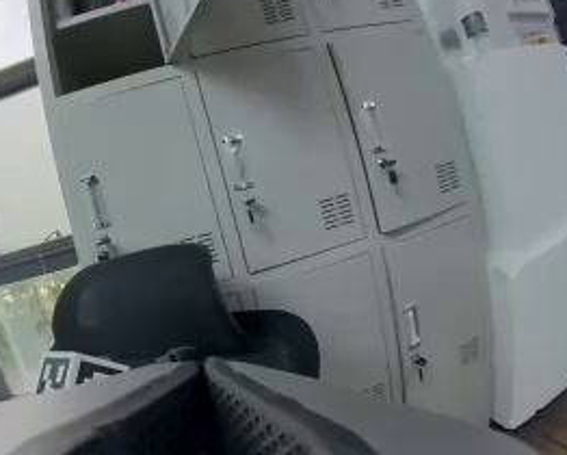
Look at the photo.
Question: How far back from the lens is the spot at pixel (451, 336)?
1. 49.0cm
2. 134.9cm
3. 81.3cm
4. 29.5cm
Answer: 3. 81.3cm

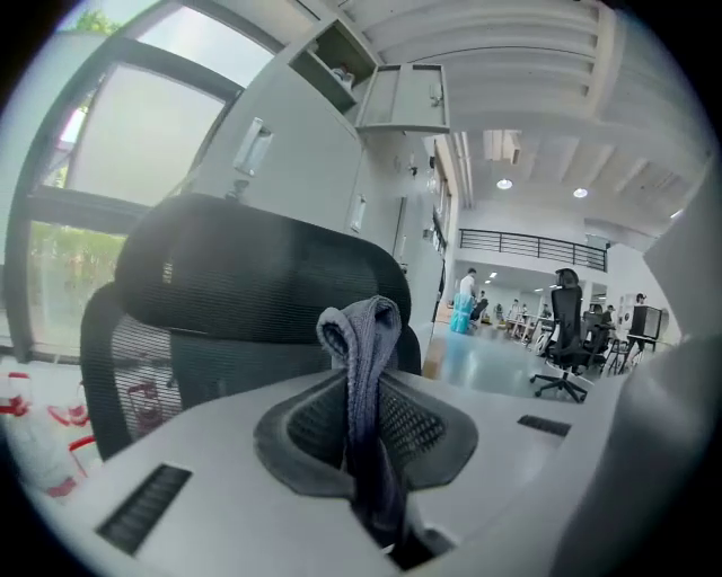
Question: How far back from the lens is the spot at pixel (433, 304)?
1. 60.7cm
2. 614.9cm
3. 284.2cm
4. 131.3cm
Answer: 4. 131.3cm

